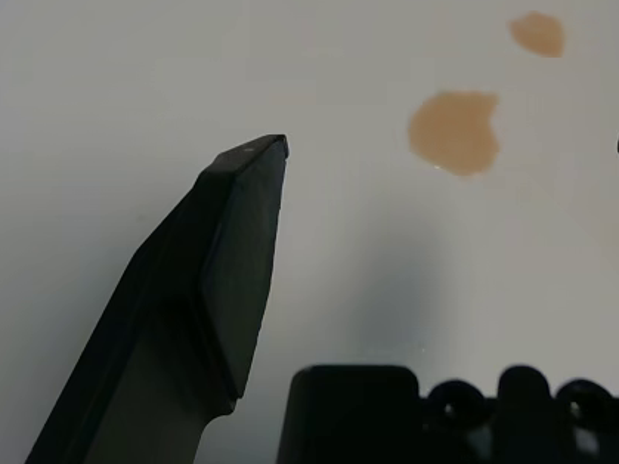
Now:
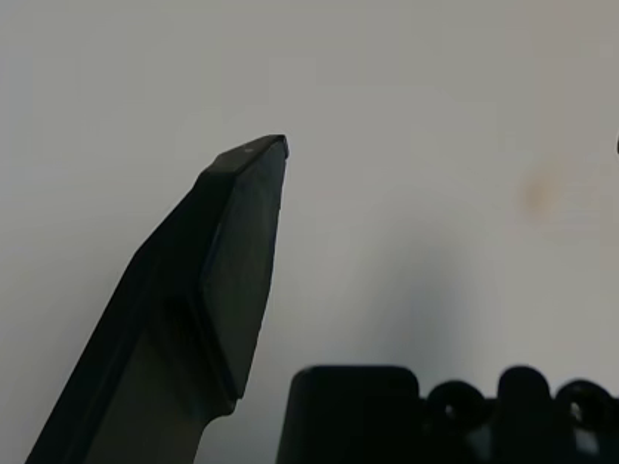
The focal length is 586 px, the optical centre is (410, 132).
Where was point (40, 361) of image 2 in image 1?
out of view
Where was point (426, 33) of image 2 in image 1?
out of view
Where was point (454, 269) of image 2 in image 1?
[346, 202]
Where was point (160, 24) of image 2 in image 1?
out of view
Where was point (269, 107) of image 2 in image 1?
[136, 44]
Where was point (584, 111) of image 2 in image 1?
[477, 34]
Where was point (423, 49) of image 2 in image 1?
out of view
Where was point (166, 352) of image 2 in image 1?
on the gripper
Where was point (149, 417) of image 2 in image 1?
on the gripper
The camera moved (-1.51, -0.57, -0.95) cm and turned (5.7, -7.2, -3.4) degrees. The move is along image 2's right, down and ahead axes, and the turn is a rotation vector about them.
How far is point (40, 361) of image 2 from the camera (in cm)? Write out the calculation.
In image 1: out of view, so can't triangulate
Depth ~ 17.9 cm
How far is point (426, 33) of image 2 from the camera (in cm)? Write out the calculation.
In image 1: out of view, so can't triangulate
Depth ~ 28.2 cm
